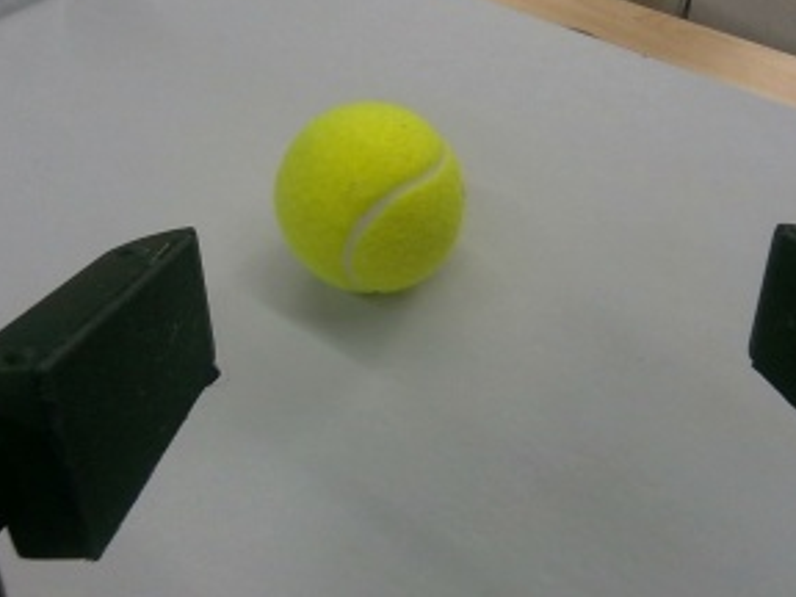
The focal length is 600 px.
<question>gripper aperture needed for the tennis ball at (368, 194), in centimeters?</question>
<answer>6.3cm.</answer>
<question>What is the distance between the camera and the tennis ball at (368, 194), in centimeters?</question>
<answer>18.6cm.</answer>
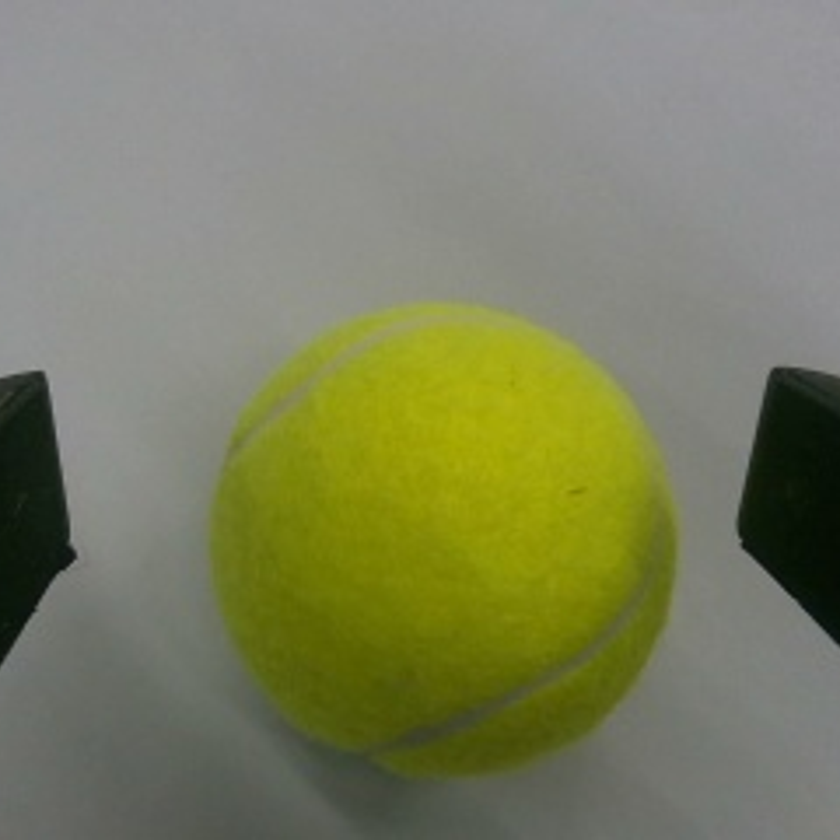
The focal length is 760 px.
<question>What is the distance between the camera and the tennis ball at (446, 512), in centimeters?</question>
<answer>8.6cm.</answer>
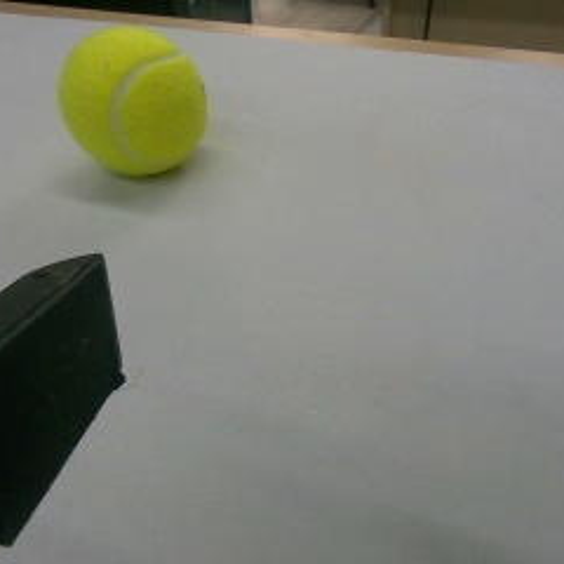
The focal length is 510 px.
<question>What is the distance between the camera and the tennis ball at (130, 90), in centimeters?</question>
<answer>21.7cm.</answer>
